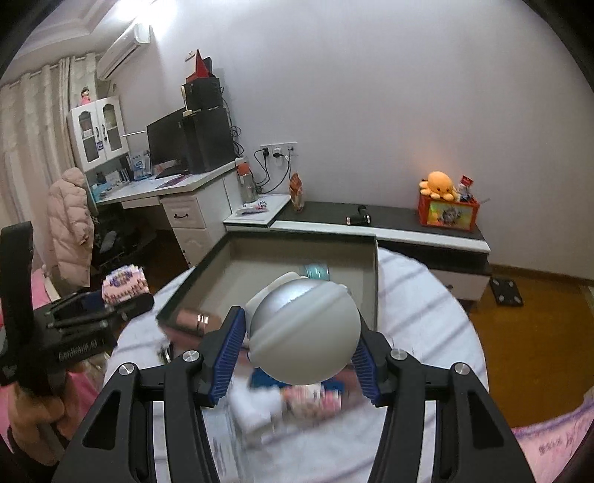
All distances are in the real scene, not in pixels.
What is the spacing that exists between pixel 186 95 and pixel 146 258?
1617 millimetres

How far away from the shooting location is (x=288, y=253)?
0.428 metres

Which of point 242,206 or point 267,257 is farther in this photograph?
point 242,206

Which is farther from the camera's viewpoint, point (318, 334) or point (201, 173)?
point (201, 173)

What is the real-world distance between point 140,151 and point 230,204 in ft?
4.599

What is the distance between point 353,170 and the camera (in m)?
1.245

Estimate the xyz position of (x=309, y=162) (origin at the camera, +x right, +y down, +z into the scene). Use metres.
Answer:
(0.100, -0.563, 1.315)

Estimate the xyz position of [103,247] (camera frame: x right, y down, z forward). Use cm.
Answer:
(-154.1, -6.1, 139.1)

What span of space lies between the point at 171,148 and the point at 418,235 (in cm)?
169.0

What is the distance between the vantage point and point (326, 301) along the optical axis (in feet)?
0.297

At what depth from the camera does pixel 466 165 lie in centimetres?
95.2

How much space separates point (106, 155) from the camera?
155.7 cm

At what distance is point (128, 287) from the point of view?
0.170 metres

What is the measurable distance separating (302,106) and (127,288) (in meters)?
1.313

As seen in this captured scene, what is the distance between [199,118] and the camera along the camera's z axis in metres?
1.045

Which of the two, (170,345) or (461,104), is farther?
(461,104)

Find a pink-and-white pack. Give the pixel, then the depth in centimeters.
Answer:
(312, 401), 18.3 centimeters

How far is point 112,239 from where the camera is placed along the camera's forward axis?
1.470 m

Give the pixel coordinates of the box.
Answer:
(371, 282)
